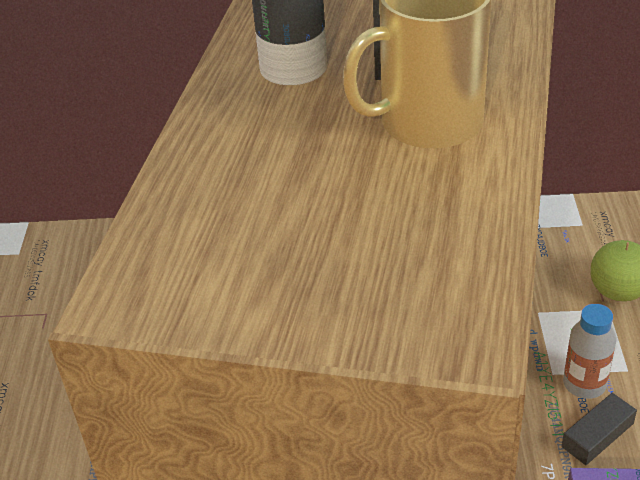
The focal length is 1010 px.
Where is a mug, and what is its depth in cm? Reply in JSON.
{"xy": [427, 70], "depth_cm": 74.3}
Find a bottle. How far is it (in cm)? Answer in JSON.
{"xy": [590, 352], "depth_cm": 98.2}
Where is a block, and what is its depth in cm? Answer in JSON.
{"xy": [598, 428], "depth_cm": 97.0}
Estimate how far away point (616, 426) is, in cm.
97.1
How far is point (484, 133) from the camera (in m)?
0.801
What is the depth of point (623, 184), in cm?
237.8
